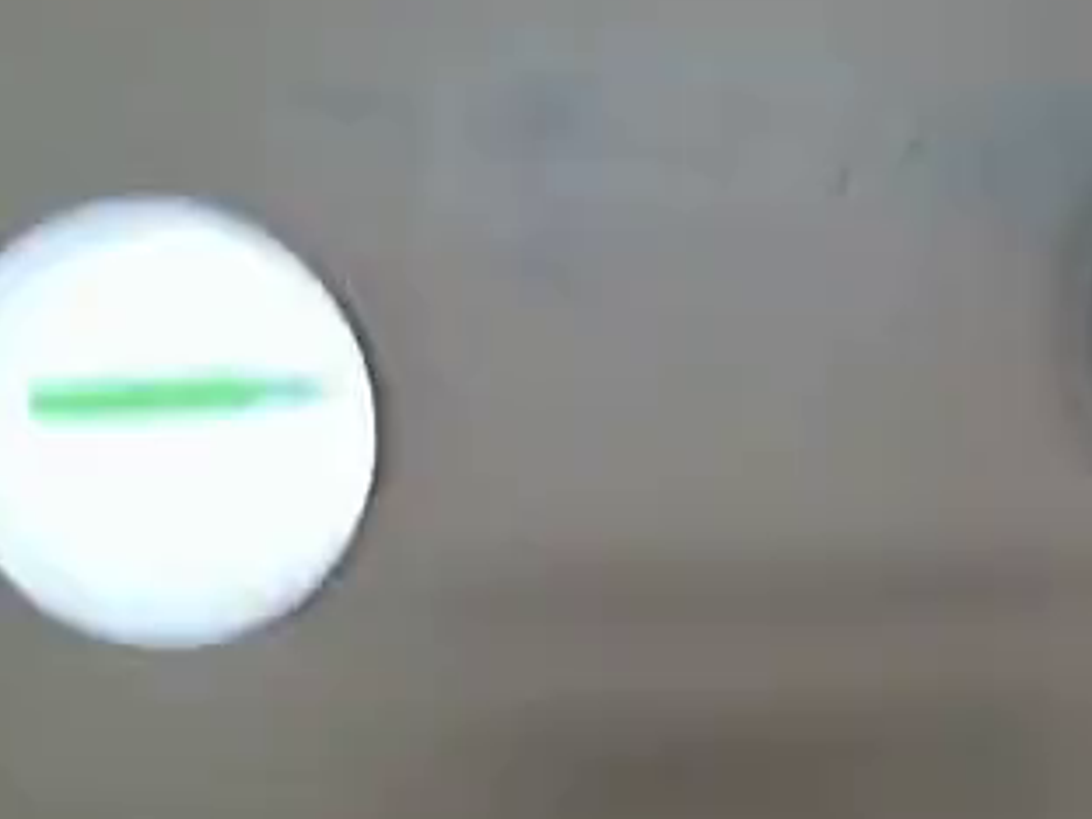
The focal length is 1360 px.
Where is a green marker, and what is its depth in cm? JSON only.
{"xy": [218, 390], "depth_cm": 57.5}
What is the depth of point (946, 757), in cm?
61.1
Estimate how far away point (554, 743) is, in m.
0.605
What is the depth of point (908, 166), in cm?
58.2
